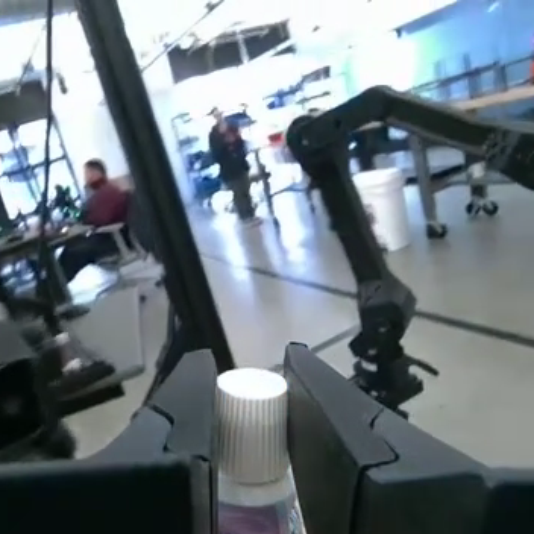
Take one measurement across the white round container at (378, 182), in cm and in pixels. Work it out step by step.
True span: about 60.4 cm
Edge pixels: (375, 170), (405, 246)
Apparent span = sqrt((405 - 375)^2 + (246 - 170)^2) = 82 px
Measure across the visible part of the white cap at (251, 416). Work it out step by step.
True span: about 2.1 cm
Edge pixels: (251, 369), (253, 482)
Apparent span = sqrt((253 - 251)^2 + (482 - 369)^2) = 113 px
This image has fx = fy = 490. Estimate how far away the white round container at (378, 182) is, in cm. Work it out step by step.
Depth = focal length * true span / apparent span = 490 * 60.4 / 82 = 360.9 cm
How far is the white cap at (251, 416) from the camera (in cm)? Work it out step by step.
Depth = focal length * true span / apparent span = 490 * 2.1 / 113 = 9.1 cm
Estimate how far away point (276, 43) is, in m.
5.16
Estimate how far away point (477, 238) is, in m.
3.37
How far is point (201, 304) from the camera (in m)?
0.53
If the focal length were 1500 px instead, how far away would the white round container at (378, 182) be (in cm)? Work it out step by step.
Depth = focal length * true span / apparent span = 1500 * 60.4 / 82 = 1104.9 cm
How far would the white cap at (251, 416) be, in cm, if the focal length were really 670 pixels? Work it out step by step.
Depth = focal length * true span / apparent span = 670 * 2.1 / 113 = 12.5 cm
